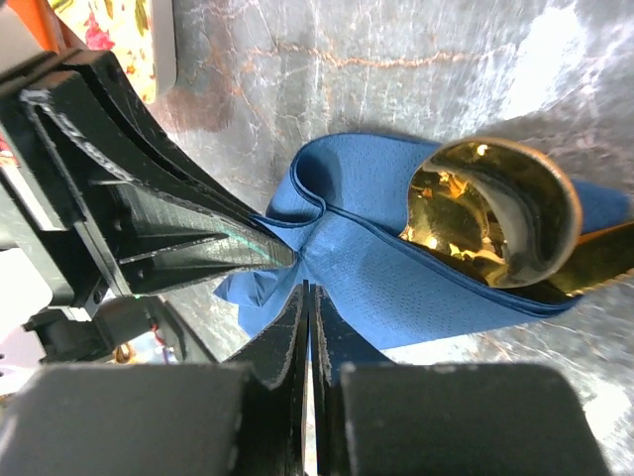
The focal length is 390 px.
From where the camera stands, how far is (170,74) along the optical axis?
231 mm

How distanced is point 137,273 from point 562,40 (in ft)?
0.60

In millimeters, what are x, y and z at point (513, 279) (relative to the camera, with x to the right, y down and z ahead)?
(57, 11, 110)

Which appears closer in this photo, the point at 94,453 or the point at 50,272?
the point at 94,453

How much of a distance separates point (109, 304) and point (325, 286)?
1.407 feet

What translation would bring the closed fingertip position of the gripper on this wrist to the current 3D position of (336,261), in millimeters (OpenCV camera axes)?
(11, -11, 20)

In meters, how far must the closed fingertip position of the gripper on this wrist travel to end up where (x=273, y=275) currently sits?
0.06

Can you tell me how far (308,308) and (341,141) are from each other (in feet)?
0.21

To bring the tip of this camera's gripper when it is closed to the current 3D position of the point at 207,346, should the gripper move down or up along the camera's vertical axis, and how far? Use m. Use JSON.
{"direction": "down", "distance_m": 0.096}

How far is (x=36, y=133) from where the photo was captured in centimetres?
13.1

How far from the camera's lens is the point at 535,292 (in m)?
0.11

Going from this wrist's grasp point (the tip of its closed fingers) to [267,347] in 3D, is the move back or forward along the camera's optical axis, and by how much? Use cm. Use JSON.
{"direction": "back", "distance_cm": 6.3}

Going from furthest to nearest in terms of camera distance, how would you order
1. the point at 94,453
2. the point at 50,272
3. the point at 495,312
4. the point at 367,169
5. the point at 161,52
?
the point at 161,52
the point at 50,272
the point at 367,169
the point at 495,312
the point at 94,453

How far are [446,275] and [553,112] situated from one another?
0.06 metres

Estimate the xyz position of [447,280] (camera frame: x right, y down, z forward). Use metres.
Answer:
(0.044, 0.014, 0.128)

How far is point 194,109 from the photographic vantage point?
236mm

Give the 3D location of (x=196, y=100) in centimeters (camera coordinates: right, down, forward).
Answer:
(-7.1, -8.2, 23.0)

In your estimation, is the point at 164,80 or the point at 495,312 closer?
the point at 495,312

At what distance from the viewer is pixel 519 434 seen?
0.03m

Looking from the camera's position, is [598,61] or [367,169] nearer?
[598,61]

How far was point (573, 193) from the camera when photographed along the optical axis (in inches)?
3.40

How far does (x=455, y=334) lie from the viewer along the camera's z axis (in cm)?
13.2

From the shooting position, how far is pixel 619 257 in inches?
3.63

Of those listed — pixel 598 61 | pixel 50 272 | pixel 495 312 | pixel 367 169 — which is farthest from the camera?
pixel 50 272

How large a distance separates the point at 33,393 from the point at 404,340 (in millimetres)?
134

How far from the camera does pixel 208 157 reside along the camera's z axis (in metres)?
0.24

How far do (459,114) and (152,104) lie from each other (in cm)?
24.4
